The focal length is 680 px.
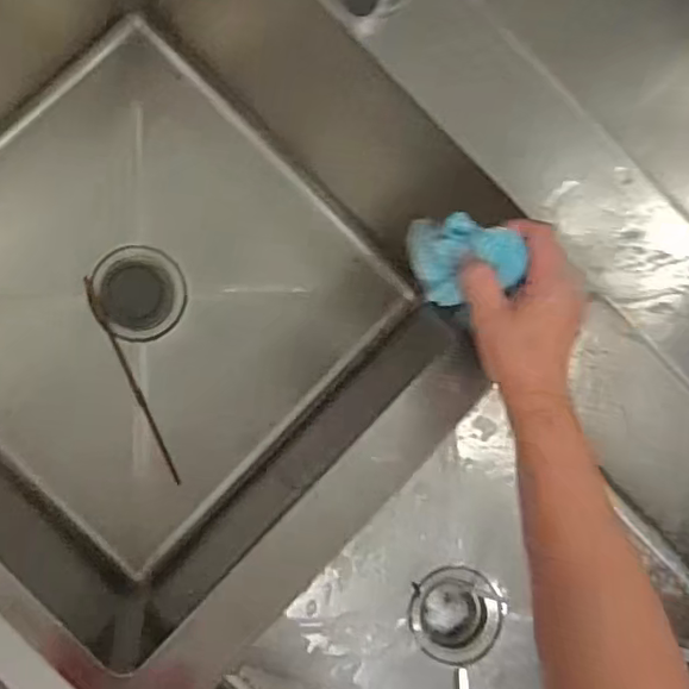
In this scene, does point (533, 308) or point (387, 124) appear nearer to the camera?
point (533, 308)

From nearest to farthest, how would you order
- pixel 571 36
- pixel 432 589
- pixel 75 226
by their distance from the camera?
1. pixel 571 36
2. pixel 75 226
3. pixel 432 589

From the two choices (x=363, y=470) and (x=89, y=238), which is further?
(x=89, y=238)

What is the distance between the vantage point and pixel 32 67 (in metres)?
0.733

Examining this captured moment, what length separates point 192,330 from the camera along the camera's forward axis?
0.809m

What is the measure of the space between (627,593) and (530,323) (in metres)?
0.178

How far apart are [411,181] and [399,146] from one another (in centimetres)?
3.6

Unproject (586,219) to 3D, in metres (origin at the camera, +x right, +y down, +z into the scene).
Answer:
(0.202, -0.106, 0.638)

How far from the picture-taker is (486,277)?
0.513 metres

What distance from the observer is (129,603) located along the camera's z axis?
2.247 ft

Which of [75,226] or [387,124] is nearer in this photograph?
[387,124]

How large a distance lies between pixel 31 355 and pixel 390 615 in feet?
1.766

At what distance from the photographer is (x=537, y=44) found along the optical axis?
0.634m

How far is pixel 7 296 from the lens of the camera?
747 mm

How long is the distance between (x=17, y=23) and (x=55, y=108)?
0.128 m

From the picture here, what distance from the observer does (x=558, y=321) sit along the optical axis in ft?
1.637

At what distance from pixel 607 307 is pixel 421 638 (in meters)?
0.463

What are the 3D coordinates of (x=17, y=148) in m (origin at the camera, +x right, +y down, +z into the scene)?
(-0.392, -0.234, 0.766)

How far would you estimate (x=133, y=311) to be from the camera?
2.579ft

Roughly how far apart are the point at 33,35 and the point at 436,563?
0.773m

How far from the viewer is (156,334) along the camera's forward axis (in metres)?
0.796

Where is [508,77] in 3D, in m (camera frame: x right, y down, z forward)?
(0.136, -0.230, 0.632)

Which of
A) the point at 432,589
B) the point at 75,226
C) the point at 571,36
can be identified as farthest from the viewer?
the point at 432,589
